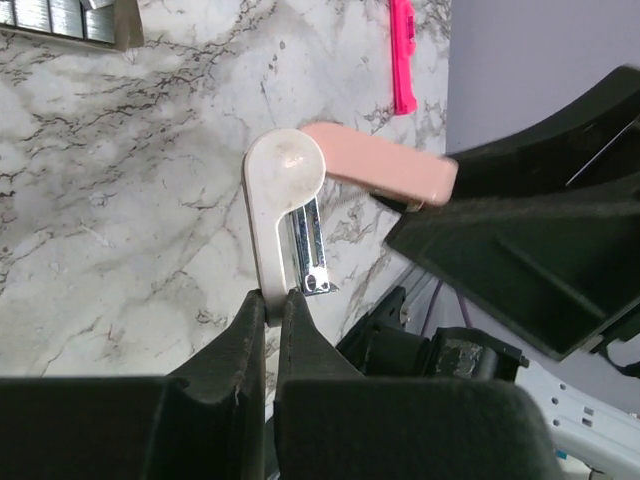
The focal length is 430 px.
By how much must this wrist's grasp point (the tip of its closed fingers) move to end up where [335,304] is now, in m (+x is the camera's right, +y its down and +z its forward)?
(0.029, 0.041, 0.267)

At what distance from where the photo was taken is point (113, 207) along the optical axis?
0.659 ft

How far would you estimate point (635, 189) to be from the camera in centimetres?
14.2

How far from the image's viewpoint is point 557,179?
0.620 feet

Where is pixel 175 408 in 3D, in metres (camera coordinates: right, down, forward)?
(-0.012, 0.014, 0.035)

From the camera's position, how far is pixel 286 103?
302mm

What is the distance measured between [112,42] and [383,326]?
1.274 ft

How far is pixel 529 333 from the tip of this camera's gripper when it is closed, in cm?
9.6

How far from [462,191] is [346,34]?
0.740 feet

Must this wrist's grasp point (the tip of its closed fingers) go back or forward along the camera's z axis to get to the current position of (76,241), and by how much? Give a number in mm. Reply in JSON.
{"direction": "forward", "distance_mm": 40}

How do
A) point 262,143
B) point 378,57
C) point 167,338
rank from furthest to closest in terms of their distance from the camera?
point 378,57 > point 167,338 > point 262,143

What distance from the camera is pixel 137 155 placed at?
0.682 ft

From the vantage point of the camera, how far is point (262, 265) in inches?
5.46

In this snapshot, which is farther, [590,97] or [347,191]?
[347,191]

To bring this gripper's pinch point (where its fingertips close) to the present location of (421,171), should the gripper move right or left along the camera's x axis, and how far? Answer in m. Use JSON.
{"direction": "right", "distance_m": 0.049}

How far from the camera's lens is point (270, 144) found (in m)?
0.136

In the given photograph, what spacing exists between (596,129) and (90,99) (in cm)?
21.3

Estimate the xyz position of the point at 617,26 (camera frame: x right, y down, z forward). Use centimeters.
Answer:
(34.3, -24.6, 51.5)

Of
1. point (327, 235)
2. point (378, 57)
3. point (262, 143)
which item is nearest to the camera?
point (262, 143)

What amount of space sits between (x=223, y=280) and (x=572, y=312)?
192 millimetres

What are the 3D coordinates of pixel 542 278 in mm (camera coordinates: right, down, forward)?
(79, 14, 157)

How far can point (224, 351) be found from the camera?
9.0cm

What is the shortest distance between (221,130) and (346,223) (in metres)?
0.183

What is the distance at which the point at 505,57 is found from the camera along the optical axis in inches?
22.92

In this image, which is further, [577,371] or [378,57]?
[577,371]

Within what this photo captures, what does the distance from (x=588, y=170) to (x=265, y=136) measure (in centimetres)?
14.0

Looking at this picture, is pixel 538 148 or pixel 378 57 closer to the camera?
pixel 538 148
